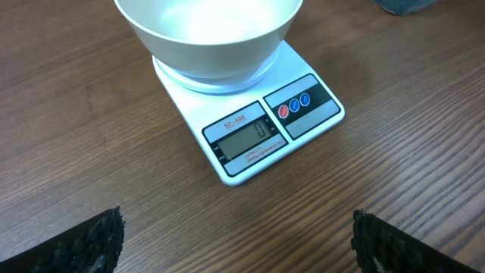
Input: What distance separates the white bowl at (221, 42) from the camera? (in m) No need to be exact. Tell me briefly.
Output: 0.18 meters, roughly.
Input: Up or down, going by the wrist camera, to point the end effector at the white bowl? Tell me briefly.
Output: Should be up.
Input: From fingertips to the white scale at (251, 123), what's the distance? (in m) No need to be exact. Answer in a sentence.
Output: I'd put it at 0.16 meters.
Input: Would the gripper have to move left or right to meet the white bowl? Tell me briefly.
Output: My answer: left.
